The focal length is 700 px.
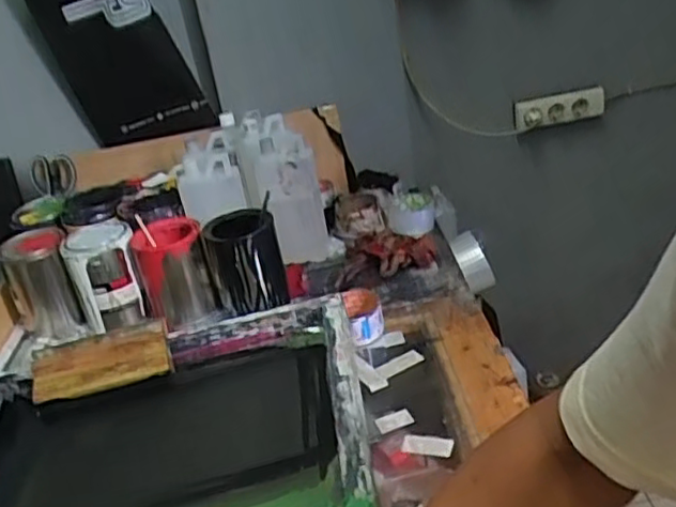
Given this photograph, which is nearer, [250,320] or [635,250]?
[250,320]

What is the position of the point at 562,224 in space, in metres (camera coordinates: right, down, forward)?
(0.519, -0.068, 1.614)

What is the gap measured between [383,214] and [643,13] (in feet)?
2.215

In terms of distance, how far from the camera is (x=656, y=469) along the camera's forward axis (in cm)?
37.0

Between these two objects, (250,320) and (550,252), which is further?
(550,252)

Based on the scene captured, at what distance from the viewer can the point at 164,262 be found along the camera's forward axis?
1001 millimetres

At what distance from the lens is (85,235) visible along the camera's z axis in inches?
40.94

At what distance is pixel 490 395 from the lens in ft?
2.691

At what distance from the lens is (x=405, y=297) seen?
1.035m

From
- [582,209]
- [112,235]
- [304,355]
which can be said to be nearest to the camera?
[304,355]

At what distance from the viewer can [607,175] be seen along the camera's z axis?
5.176 ft

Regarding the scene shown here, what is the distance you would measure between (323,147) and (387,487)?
70.9cm

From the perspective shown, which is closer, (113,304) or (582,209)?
(113,304)

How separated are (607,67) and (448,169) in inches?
15.10

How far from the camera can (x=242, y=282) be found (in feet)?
3.305

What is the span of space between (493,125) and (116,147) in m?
0.726

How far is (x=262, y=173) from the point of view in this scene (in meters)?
1.080

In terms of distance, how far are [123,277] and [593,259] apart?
3.783 feet

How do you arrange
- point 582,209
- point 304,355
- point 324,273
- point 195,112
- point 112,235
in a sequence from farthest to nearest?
point 582,209
point 195,112
point 324,273
point 112,235
point 304,355

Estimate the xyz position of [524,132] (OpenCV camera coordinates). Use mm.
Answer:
(382, -249, 1428)

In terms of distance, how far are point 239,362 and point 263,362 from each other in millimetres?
32

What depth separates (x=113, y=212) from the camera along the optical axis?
109.3 centimetres

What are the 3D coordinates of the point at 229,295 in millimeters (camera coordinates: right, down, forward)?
(-158, 62, 1017)
